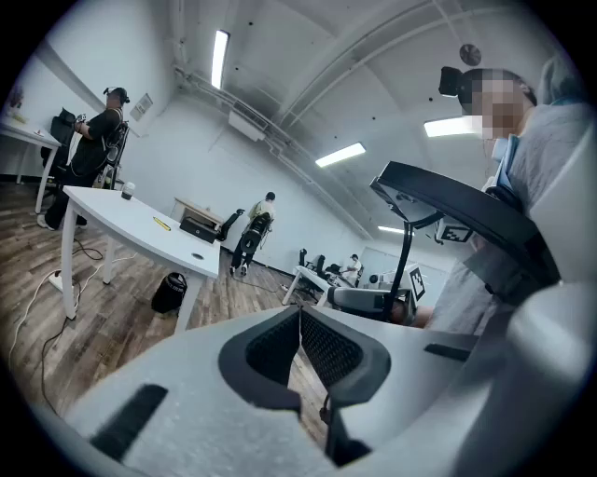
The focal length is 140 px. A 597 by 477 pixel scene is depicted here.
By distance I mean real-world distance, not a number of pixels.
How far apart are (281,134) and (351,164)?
6.473 ft

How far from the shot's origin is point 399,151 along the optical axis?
2.254 m

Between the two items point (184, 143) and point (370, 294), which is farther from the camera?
point (184, 143)

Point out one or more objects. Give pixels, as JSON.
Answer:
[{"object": "black bin", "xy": [168, 293]}, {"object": "knife", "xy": [161, 223]}]

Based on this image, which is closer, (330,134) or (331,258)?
(330,134)

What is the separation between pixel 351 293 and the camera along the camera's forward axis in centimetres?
17.4

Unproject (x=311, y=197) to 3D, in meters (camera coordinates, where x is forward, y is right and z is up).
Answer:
(4.316, 0.379, 1.270)

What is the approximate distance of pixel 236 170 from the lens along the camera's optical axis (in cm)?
320.3

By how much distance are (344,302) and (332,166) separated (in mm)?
4453

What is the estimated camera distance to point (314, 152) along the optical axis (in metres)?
3.701

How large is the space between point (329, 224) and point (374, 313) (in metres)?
4.822

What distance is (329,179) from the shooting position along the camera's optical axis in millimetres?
4188

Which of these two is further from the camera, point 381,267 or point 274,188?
point 381,267

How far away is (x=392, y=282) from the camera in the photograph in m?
0.215

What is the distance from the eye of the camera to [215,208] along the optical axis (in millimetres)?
3161

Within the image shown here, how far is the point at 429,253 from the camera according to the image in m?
3.511

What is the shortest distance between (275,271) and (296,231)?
1.370 m

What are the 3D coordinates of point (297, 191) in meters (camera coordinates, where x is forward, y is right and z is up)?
(4.069, -0.056, 1.368)
